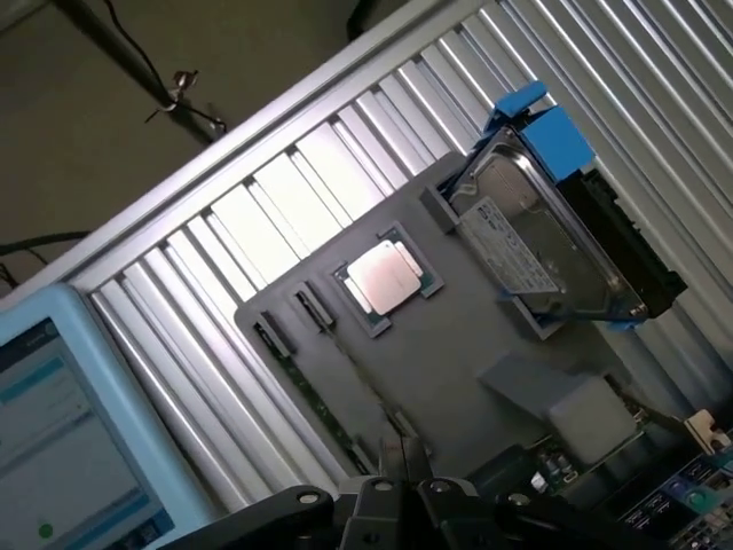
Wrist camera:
Prompt: Check whether the CPU located at (x=384, y=279) lies at a greater depth than the hard drive located at (x=538, y=245).
Response: Yes

Prompt: please estimate depth for the spot at pixel (x=719, y=418)
[centimeters] Reply in plain English.
Response: Along the camera's viewing axis, the spot at pixel (x=719, y=418) is 32 cm out.

Prompt: how far between the ram located at (x=326, y=403) and the tablet located at (x=57, y=435)
[centimeters] Reply in plain English.
Response: The actual distance between the ram located at (x=326, y=403) and the tablet located at (x=57, y=435) is close to 18 cm.

Prompt: From this vantage point, how far off is the ram located at (x=326, y=403) in centimeters? Reply in plain English.
Response: The distance from the camera to the ram located at (x=326, y=403) is 32 cm.

Prompt: Report the point-to-point distance between the hard drive located at (x=538, y=245) and the tray located at (x=458, y=345). [centimeters] Reply in plain English.
Response: A straight line from the hard drive located at (x=538, y=245) to the tray located at (x=458, y=345) would be 13 cm long.

